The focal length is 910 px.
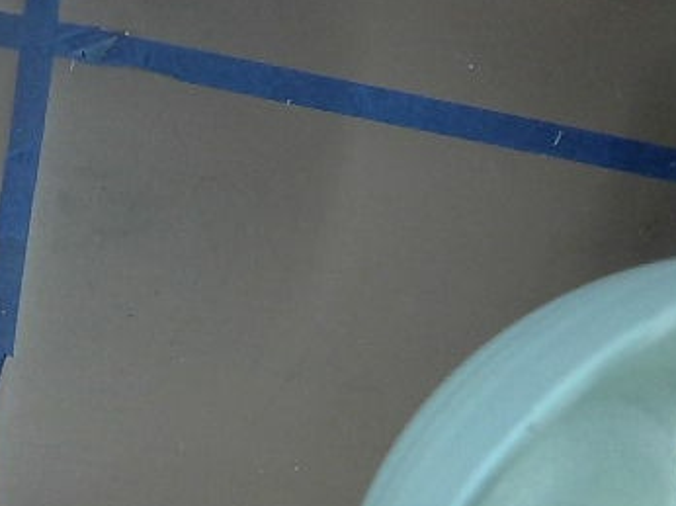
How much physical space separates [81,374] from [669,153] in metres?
0.20

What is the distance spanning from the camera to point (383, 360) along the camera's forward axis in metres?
0.30

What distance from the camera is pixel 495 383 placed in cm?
14.6

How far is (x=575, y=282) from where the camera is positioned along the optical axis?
0.29 meters

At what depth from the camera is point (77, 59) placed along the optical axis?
26.8 cm

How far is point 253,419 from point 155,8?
133mm

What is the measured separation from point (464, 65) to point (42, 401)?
171mm

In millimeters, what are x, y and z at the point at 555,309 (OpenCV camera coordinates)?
(38, 10, 161)

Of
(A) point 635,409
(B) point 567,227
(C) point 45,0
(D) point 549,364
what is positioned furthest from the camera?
(B) point 567,227

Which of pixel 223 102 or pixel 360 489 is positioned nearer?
pixel 223 102

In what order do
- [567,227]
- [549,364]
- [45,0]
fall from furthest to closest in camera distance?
[567,227] > [45,0] > [549,364]

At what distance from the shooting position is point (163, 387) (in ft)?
0.96

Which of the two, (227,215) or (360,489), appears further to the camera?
(360,489)

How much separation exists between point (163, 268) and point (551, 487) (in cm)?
13.6

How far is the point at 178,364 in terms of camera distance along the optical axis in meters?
0.29

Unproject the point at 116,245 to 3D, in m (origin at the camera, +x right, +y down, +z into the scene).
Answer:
(-0.070, -0.003, 0.282)

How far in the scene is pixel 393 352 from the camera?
29.5cm

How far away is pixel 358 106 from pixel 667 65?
9.2cm

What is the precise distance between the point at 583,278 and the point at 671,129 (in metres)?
0.05

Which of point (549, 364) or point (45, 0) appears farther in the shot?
point (45, 0)

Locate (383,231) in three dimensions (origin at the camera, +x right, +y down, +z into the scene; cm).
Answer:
(1.4, -0.7, 28.6)

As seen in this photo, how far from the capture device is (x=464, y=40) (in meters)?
0.28

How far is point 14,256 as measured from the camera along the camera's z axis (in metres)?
0.28
